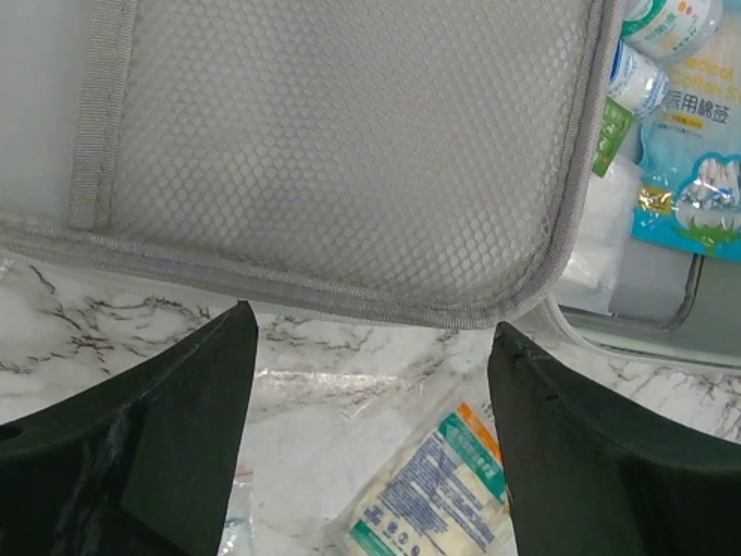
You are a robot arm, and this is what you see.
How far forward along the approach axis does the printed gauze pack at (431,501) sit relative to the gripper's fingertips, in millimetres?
Approx. 18 millimetres
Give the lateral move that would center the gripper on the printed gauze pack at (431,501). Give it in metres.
0.028 metres right
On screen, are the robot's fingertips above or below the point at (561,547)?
Above
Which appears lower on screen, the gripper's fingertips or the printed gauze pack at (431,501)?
The printed gauze pack at (431,501)
